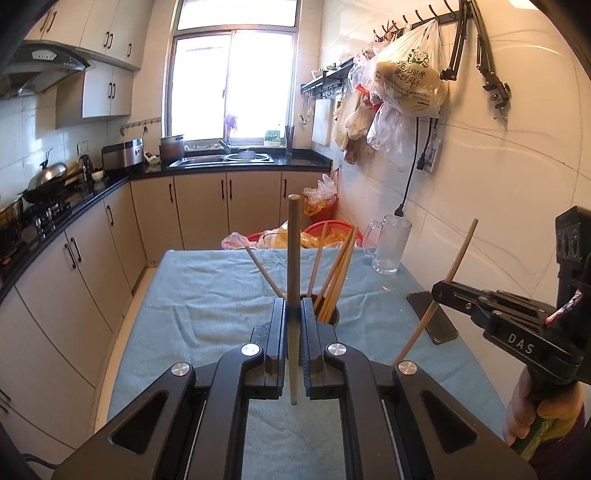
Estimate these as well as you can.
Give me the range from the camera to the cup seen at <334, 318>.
Its depth is about 33.1 cm.
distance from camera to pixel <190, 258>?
Roughly 57.6 cm from the viewpoint.
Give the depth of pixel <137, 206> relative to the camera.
Pixel <137, 206> sits about 132.6 cm away.
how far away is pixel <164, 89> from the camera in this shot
I'd estimate 136.5 cm.
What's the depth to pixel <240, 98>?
163.9 cm from the camera.
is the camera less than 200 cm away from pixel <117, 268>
Yes.
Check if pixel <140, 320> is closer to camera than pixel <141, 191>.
Yes.
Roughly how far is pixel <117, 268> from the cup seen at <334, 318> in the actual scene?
Roughly 138.4 cm.
